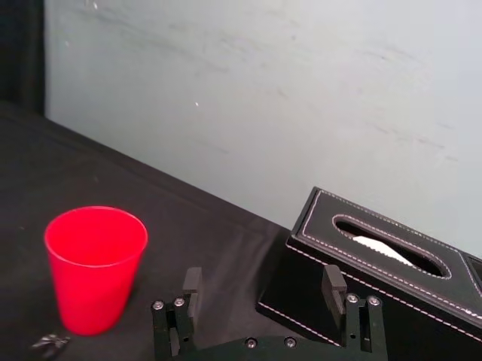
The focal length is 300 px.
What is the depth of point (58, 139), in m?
0.465
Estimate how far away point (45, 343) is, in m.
0.208
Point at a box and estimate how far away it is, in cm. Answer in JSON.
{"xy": [429, 292], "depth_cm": 23.1}
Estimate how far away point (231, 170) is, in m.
0.764
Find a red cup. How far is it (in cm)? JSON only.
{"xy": [96, 244], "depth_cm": 24.2}
